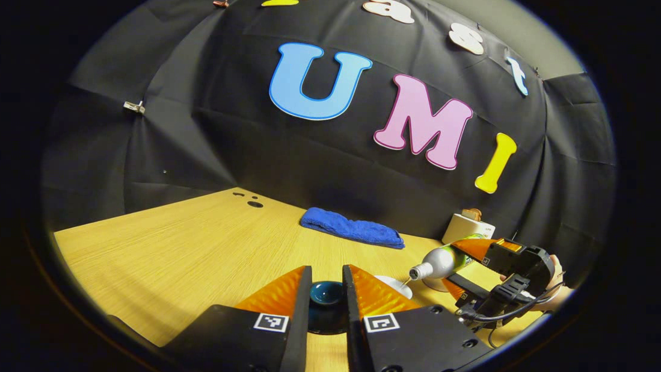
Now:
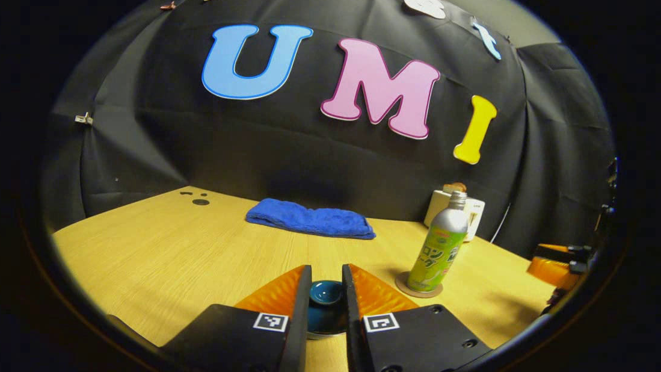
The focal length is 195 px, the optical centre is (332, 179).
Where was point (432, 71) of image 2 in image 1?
[467, 110]
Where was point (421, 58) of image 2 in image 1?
[459, 96]
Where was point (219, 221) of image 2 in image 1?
[275, 223]
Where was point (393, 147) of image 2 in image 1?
[427, 174]
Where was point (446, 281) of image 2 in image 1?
hidden
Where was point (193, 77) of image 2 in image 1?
[258, 88]
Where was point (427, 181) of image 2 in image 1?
[450, 205]
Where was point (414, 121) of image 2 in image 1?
[446, 154]
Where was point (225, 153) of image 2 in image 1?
[282, 163]
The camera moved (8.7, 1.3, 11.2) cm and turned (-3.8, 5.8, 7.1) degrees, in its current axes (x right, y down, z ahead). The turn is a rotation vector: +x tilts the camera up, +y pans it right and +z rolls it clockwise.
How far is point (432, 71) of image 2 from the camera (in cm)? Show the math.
In image 1: (467, 110)
Lens distortion: too large to triangulate
Estimated depth ≈ 54.5 cm
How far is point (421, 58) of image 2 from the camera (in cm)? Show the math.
In image 1: (459, 96)
Lens distortion: too large to triangulate
Estimated depth ≈ 52.9 cm
